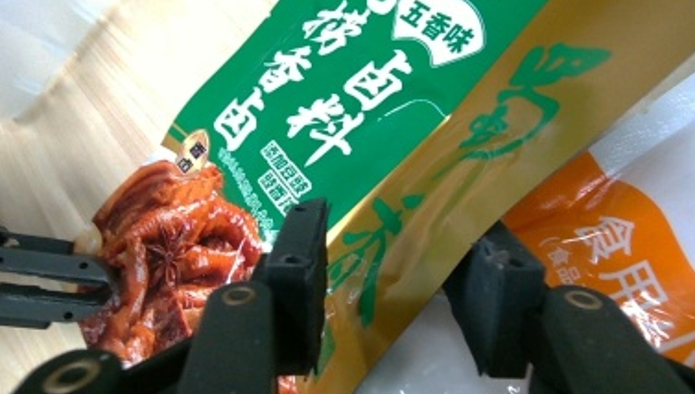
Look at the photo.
Q: distance between the point at (476, 238) and the point at (343, 383), in cm? 4.6 cm
How far is the point at (471, 124) from where the picture was taken, in cm? 10.4 cm
Give the depth of the point at (294, 382) relative to the camera. Give it in cm. 10.0 cm
Kindly provide the distance between the point at (13, 220) and the point at (294, 382). Give it in cm. 20.8 cm
Tell me how far into the scene the point at (476, 238) sits, measured from the camera. Give it in cm. 8.5 cm
From this vantage point, how far off is the point at (144, 347), in cm? 15.2 cm
